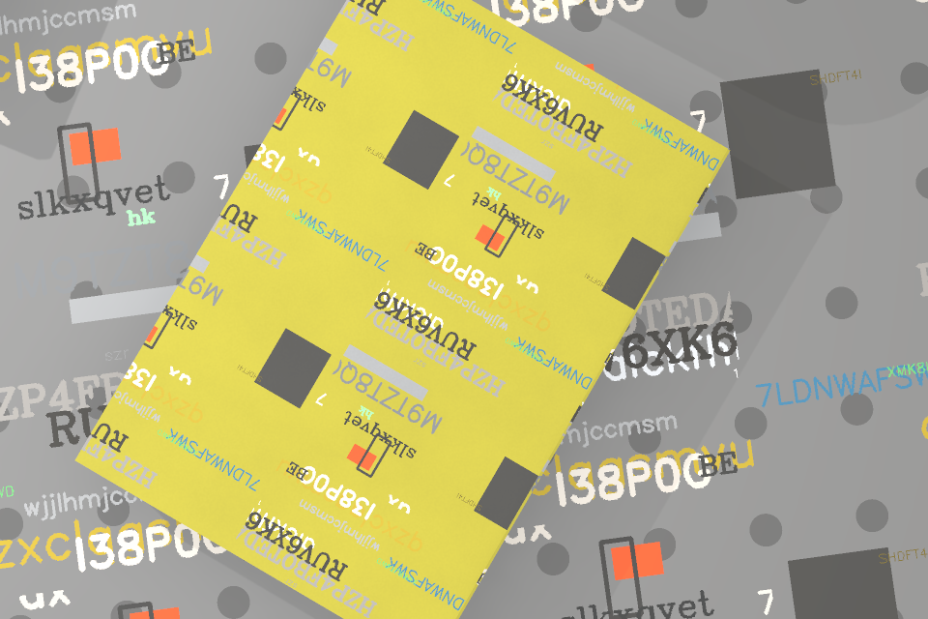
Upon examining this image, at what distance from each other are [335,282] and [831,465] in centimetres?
18.6

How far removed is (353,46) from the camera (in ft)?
1.62

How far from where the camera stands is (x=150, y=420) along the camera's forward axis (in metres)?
0.49

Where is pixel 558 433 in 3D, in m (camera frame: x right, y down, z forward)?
(0.032, 0.042, 0.488)

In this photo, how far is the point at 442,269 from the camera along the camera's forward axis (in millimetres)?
490

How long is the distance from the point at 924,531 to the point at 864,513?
0.02m

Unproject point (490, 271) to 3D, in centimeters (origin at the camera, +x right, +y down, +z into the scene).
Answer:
(0.9, -1.3, 49.0)

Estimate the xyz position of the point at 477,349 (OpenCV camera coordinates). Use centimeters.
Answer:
(0.4, 1.4, 48.9)

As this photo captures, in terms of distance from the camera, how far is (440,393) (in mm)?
489

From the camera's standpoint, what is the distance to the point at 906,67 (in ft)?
1.68

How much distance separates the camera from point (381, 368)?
19.25 inches

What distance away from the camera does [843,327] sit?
0.51m

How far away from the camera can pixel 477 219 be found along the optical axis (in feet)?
1.61

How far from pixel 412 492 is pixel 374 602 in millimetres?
39

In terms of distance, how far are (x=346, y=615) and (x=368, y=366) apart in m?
0.08

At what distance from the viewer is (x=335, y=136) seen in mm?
492

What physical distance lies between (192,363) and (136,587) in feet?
0.28

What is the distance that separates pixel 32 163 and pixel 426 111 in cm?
14.3
